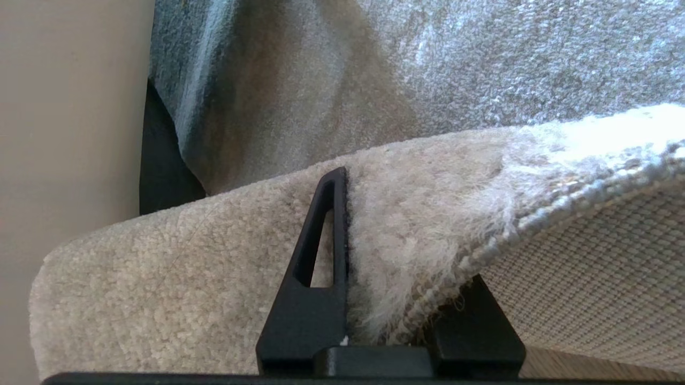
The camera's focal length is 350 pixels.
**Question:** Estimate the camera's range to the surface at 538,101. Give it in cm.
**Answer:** 19.4

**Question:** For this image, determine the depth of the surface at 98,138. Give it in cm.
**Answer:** 24.0

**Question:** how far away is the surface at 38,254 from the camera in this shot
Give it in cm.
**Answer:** 25.9

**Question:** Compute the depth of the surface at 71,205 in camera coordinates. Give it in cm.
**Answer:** 25.4

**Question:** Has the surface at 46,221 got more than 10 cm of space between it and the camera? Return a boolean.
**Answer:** True

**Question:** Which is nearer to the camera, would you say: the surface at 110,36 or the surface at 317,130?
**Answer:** surface at 110,36

